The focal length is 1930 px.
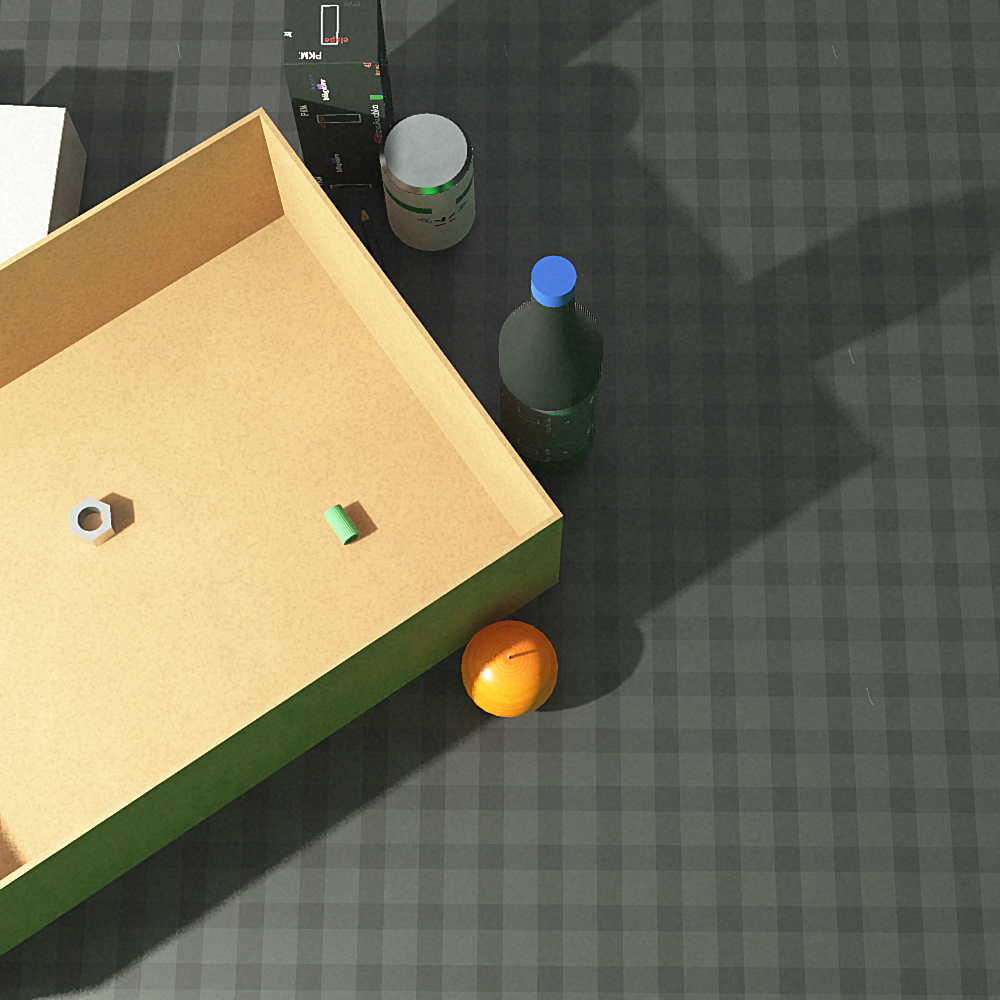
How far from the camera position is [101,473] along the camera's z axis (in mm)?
1558

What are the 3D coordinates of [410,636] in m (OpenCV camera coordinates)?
(-0.065, 0.098, 1.390)

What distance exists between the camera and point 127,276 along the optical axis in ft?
5.10

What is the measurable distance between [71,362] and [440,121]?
0.36 meters

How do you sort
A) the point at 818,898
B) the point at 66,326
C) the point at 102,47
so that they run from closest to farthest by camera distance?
the point at 818,898
the point at 66,326
the point at 102,47

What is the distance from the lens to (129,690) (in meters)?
1.50

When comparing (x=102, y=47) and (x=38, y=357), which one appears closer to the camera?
(x=38, y=357)

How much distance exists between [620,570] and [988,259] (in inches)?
16.29

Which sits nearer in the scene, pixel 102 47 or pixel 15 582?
pixel 15 582

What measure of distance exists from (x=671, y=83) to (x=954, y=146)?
0.25 metres

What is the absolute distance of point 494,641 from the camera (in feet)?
4.75

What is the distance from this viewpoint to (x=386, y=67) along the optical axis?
1559mm

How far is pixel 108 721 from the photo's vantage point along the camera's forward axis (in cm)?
149.4

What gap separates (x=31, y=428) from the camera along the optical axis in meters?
1.57

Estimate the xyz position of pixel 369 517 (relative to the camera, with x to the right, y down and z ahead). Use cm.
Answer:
(-10.5, 1.4, 154.4)

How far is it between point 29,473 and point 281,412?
0.21m

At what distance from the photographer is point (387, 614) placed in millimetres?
1519
